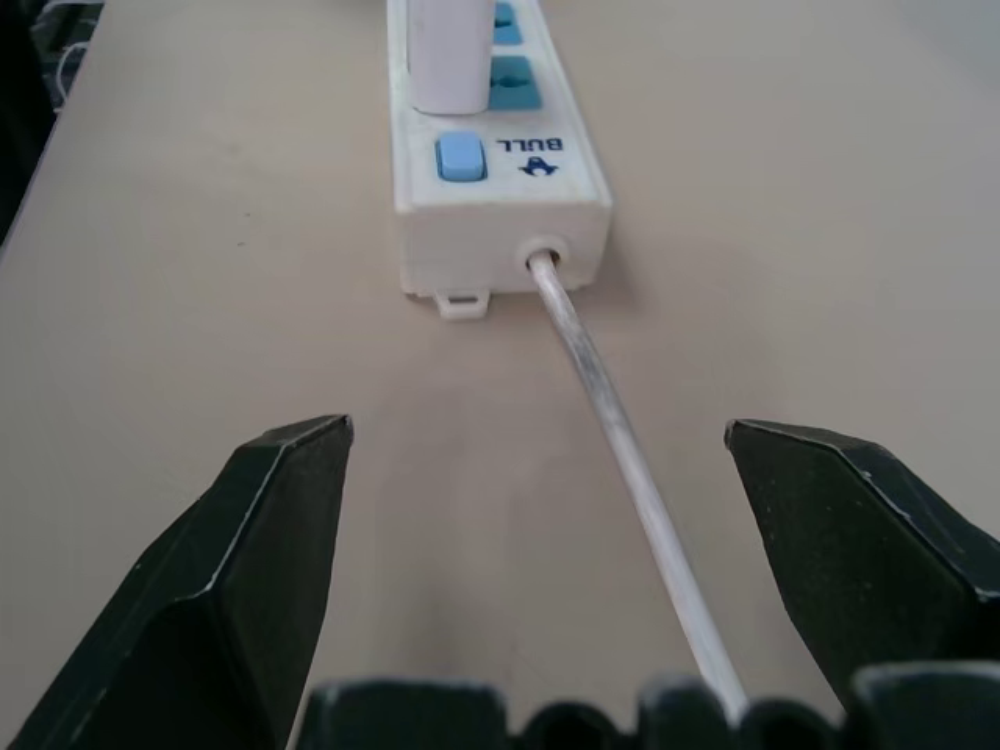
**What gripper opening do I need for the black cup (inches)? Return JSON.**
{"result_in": null}

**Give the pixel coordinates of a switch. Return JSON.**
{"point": [460, 155]}

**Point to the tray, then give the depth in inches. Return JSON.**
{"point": null, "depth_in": null}

